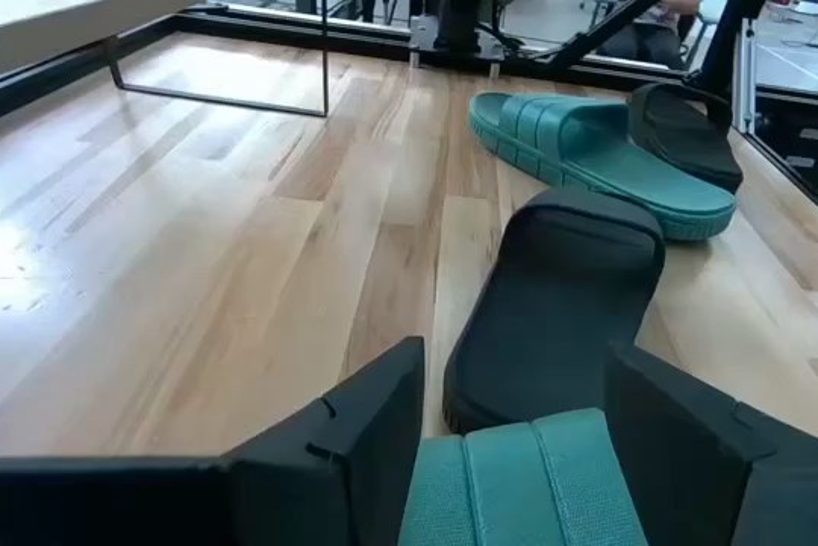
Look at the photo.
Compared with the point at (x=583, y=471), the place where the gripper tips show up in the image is higher.
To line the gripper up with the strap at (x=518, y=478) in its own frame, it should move 2 millimetres to the right and 54 millimetres down.
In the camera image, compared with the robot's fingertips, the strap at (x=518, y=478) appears lower.
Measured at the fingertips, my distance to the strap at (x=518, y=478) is 59 millimetres.
